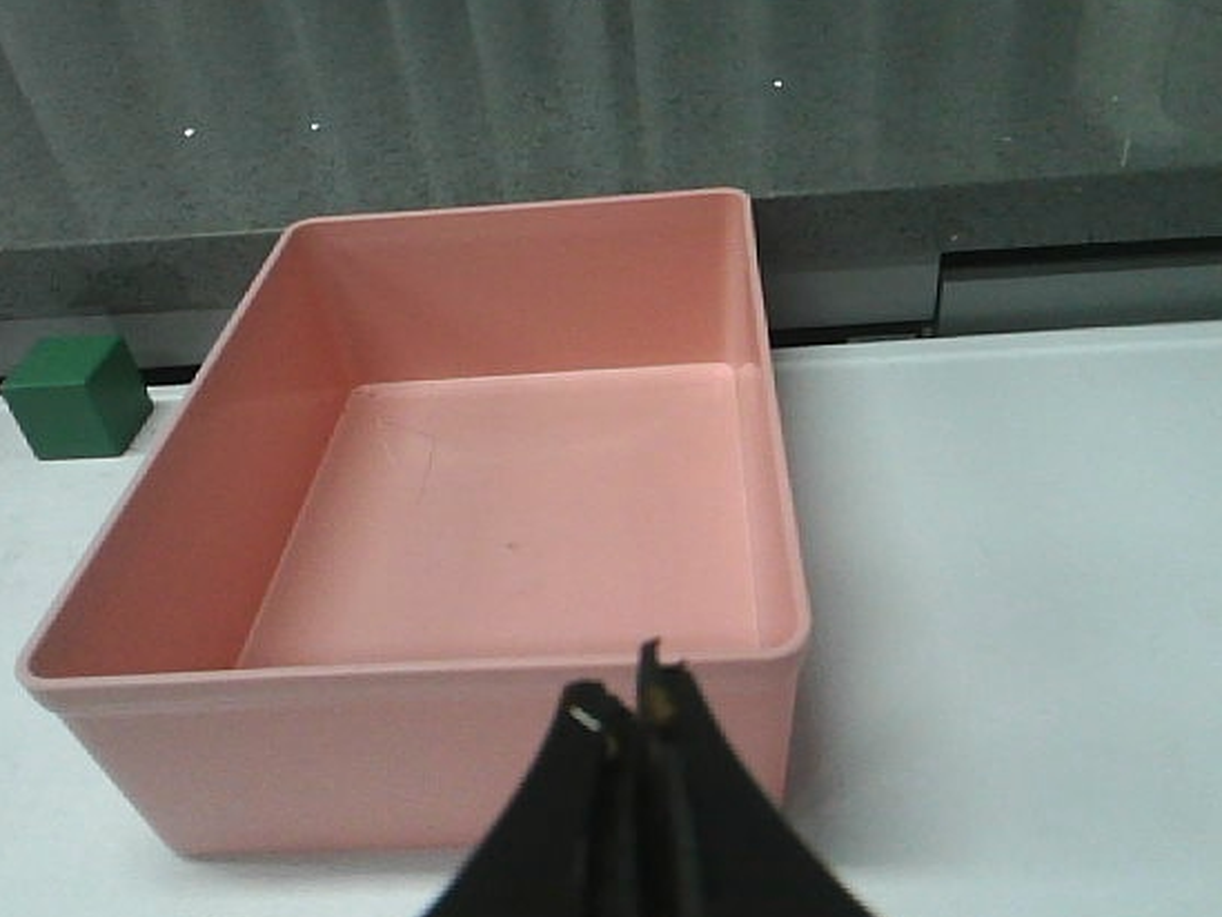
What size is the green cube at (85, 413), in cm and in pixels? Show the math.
True span ≈ 7.1 cm
Endpoints: (48, 339), (106, 454)
Span in pixels = √((106 - 48)² + (454 - 339)²) = 129 px
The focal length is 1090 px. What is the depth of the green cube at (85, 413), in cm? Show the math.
Distance from the camera = focal length × true span / span in pixels = 1090 × 7.1 / 129 = 60.0 cm
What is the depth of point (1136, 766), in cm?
38.7
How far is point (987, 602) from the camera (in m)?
0.456
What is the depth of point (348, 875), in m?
0.382
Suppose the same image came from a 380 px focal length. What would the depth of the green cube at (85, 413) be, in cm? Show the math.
Distance from the camera = focal length × true span / span in pixels = 380 × 7.1 / 129 = 20.9 cm
